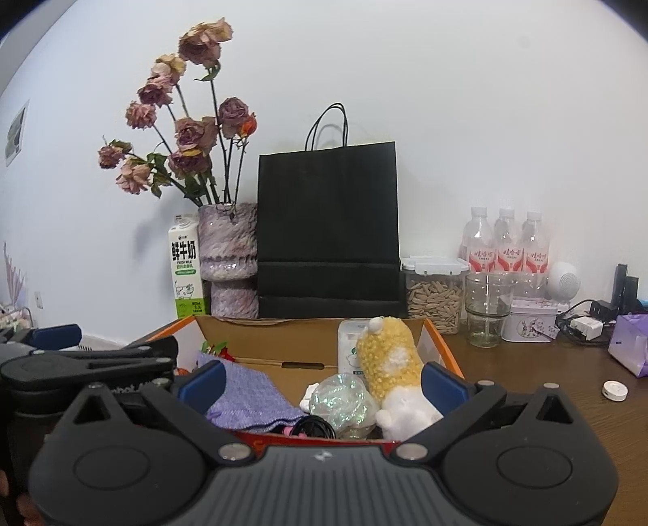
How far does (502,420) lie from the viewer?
7.6 cm

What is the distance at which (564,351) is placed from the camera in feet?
1.240

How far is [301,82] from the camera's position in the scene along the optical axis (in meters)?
0.546

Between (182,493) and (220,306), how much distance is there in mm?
582

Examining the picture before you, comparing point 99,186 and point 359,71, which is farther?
point 99,186

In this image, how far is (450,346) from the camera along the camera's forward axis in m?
0.454

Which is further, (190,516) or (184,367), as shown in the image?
(184,367)

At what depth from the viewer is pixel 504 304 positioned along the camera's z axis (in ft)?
1.471

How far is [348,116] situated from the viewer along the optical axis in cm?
54.8

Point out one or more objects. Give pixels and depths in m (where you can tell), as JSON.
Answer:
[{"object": "cardboard box", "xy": [308, 336], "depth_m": 0.401}, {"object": "purple cloth", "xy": [247, 399], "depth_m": 0.290}, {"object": "desk", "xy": [527, 364], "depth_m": 0.361}, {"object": "yellow plush toy", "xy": [391, 364], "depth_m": 0.248}, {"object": "small white disc", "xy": [614, 391]}]

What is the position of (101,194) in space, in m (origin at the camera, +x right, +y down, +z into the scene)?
(-0.741, -0.322, 0.757)

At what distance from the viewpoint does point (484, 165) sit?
50.8cm

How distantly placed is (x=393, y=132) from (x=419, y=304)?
1.136ft

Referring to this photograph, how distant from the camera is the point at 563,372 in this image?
317 millimetres

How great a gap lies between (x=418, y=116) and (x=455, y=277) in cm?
33.5

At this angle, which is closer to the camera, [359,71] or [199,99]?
[359,71]

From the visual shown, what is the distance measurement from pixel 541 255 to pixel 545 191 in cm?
14.6

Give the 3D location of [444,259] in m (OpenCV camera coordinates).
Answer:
(0.232, -0.064, 0.551)
